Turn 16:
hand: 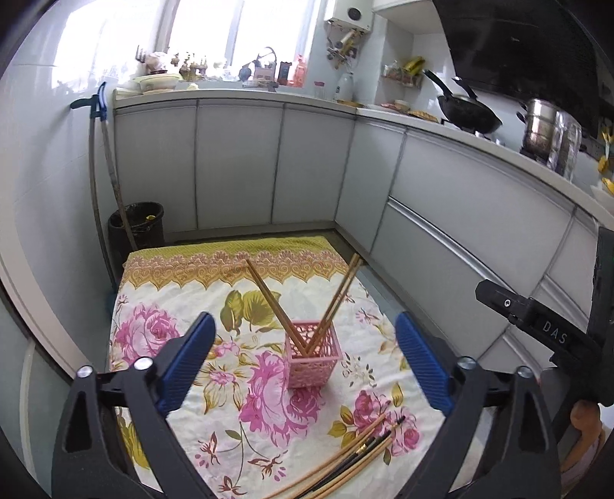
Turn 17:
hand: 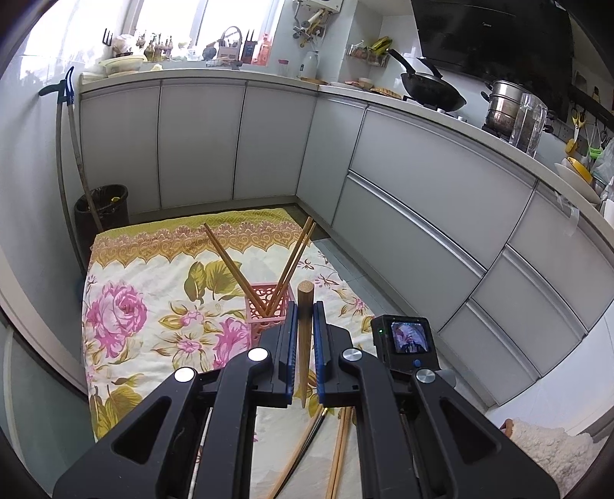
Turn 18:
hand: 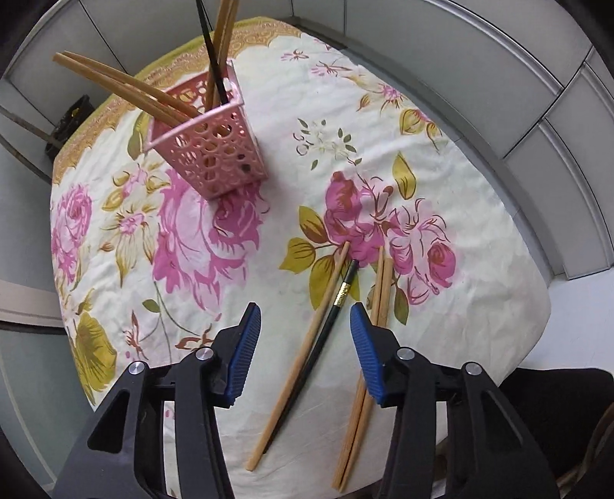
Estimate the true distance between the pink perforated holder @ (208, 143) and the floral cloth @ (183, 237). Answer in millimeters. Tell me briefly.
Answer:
approx 104 mm
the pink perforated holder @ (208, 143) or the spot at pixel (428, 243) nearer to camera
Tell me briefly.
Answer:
Looks like the pink perforated holder @ (208, 143).
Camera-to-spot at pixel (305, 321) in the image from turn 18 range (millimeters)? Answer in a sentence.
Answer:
It's 188 mm away.
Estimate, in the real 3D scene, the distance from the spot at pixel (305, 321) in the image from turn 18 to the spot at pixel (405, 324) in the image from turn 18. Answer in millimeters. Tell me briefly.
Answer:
approx 85 mm
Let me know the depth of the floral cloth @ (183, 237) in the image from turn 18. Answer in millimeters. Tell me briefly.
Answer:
About 214 mm from the camera.
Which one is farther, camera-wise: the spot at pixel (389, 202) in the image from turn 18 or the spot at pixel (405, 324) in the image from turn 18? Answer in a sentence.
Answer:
The spot at pixel (389, 202) in the image from turn 18, it's more distant.
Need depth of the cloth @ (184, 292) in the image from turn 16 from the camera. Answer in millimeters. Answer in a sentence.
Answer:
That's 476 mm.
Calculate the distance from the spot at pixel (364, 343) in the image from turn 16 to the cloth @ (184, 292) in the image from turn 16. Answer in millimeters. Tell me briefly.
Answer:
Somewhere around 405 mm.
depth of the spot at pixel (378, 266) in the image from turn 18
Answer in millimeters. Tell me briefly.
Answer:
Maybe 192 mm.
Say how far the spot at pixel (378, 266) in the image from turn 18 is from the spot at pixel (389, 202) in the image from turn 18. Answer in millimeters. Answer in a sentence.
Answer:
It comes to 63 mm.
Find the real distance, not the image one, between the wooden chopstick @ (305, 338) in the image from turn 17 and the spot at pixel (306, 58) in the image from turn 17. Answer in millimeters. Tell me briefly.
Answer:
Roughly 1842 mm in a straight line.
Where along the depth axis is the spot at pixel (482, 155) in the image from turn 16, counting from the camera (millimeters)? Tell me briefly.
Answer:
557 mm.
